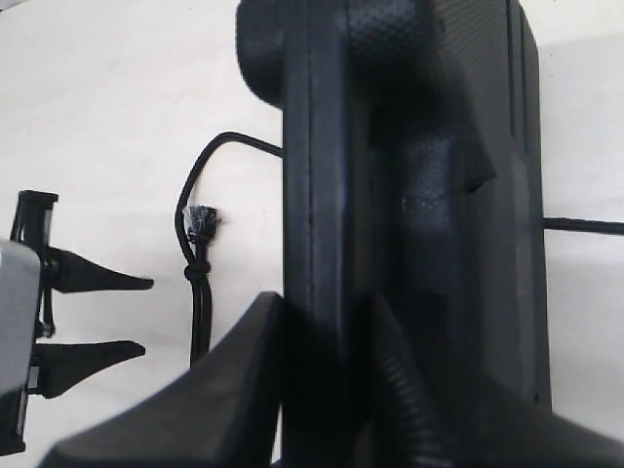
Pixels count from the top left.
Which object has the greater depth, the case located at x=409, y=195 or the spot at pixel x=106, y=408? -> The spot at pixel x=106, y=408.
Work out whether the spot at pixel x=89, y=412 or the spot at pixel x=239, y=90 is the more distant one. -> The spot at pixel x=89, y=412.
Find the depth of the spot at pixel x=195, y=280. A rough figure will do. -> 0.40 meters.
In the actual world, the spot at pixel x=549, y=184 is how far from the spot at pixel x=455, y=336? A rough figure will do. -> 0.19 meters.
